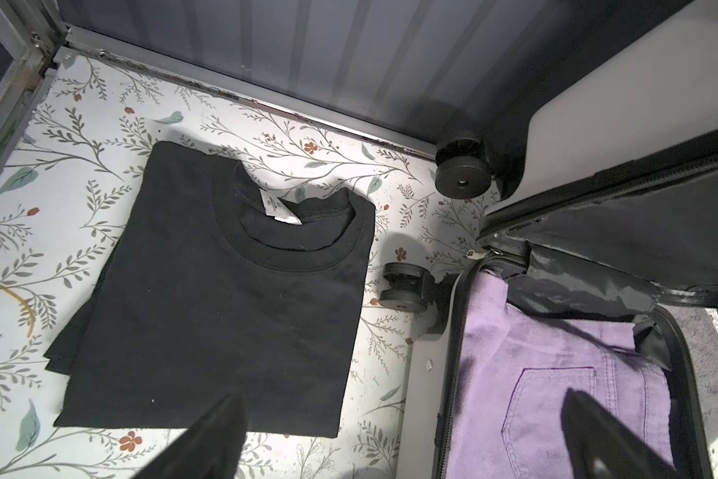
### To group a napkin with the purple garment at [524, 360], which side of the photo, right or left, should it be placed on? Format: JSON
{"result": "right"}

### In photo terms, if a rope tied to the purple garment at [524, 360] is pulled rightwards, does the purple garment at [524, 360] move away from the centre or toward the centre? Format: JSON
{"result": "away from the centre"}

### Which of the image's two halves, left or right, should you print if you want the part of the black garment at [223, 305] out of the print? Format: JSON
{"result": "right"}

